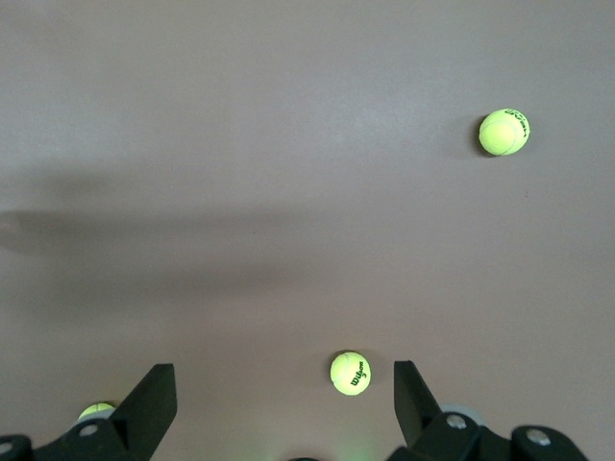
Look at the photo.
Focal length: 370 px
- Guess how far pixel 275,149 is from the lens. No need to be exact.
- 0.59 metres.
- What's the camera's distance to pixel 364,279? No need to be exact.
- 0.64 metres.
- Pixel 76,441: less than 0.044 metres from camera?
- No.
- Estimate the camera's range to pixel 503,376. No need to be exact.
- 0.67 metres.
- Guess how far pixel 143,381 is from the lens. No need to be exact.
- 0.14 metres.
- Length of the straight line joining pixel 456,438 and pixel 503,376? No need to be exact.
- 0.68 metres.
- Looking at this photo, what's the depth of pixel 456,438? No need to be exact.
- 0.10 metres.
